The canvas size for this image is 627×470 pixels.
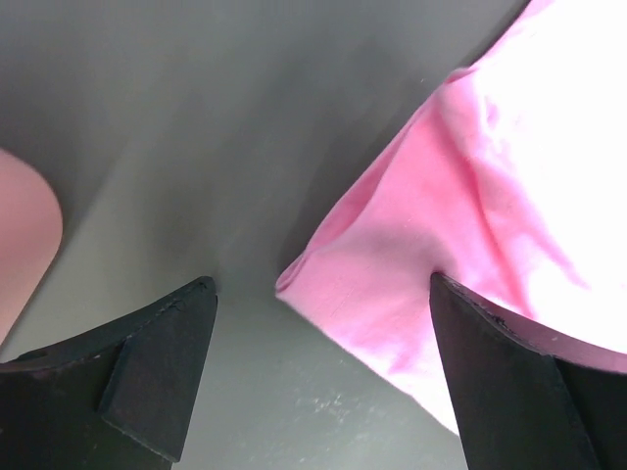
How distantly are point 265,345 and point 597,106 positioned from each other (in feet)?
0.55

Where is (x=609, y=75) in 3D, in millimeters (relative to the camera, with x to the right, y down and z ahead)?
(118, -65, 153)

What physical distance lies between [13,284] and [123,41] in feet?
0.29

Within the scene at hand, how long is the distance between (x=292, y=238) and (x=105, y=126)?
8.0 cm

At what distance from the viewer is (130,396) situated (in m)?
0.09

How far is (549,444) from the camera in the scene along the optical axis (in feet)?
0.23

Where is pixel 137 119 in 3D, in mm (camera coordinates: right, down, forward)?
(-66, -42, 138)

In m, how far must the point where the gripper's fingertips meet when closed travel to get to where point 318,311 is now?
0.01

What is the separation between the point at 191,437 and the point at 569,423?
0.15 meters

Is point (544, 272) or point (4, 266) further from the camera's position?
point (544, 272)

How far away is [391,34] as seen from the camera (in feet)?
0.47

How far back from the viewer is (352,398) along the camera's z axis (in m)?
0.17

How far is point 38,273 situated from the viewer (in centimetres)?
13.3

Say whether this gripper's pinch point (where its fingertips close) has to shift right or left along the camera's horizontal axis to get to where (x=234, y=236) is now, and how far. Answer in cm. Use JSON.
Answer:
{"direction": "left", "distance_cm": 3.4}

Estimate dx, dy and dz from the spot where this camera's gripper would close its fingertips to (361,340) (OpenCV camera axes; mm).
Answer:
(16, 23, 6)

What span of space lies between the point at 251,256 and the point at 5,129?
97 millimetres

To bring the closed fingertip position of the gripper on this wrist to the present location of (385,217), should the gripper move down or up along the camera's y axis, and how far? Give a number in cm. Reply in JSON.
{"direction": "up", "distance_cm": 2.6}

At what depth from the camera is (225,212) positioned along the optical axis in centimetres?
14.8

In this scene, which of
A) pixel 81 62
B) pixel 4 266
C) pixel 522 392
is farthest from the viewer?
pixel 81 62

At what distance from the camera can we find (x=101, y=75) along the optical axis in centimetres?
13.5

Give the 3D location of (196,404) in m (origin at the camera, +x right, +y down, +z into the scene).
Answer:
(-0.051, 0.071, 0.160)

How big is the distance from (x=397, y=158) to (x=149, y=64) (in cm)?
9.5

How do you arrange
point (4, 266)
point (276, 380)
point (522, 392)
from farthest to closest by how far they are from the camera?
1. point (276, 380)
2. point (4, 266)
3. point (522, 392)

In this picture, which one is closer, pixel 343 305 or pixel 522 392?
pixel 522 392

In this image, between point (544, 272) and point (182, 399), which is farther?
point (544, 272)

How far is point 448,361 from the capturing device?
0.13m

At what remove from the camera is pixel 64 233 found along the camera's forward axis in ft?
0.47
